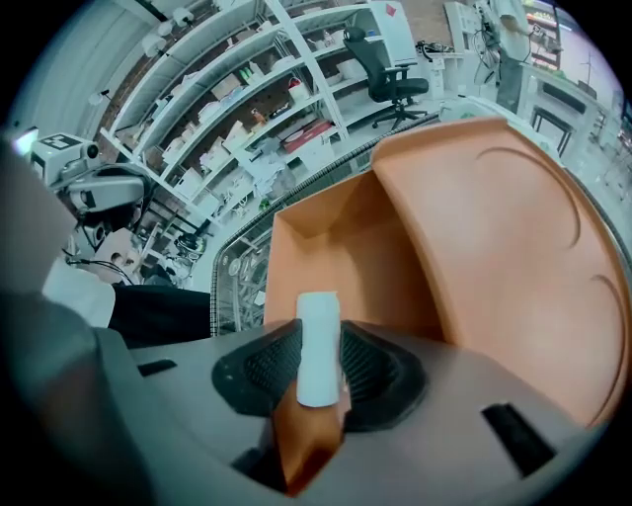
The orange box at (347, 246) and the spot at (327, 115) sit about 8 ft from each other.
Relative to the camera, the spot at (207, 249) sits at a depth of 6 ft.
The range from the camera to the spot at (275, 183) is 5 ft.
